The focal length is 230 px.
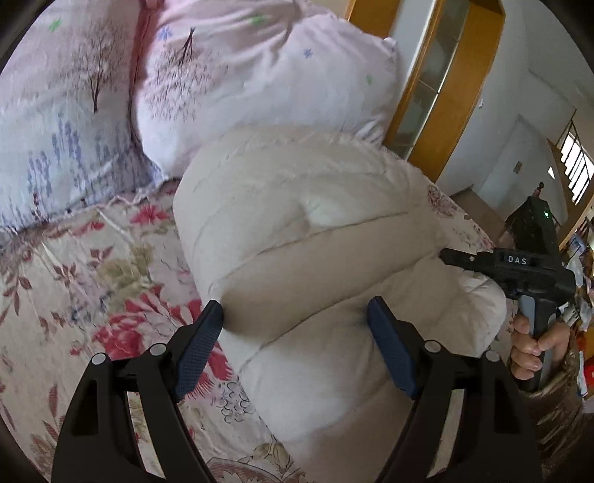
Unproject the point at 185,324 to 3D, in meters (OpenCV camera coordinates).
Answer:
(-0.096, 0.071, 0.173)

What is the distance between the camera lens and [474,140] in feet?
4.436

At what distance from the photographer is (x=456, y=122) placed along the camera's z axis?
44.64 inches

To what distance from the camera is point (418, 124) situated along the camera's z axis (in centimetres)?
133.5

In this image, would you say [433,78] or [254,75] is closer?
[254,75]

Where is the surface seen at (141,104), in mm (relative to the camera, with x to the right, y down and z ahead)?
(-201, -178, 207)

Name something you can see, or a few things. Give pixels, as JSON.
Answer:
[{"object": "floral bedspread", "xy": [74, 267]}, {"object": "puffy beige quilted jacket", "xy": [308, 237]}]

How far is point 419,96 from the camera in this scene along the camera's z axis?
43.71 inches

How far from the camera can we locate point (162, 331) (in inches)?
6.37

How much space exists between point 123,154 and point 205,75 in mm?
149

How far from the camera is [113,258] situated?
0.614 ft

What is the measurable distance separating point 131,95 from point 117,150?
7.8 cm

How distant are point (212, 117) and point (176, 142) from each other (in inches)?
2.21

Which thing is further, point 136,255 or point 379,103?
point 379,103

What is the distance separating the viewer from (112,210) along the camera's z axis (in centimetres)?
22.8

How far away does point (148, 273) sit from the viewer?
19.2cm

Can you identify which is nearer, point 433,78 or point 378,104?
point 378,104

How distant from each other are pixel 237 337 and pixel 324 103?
1.112 ft
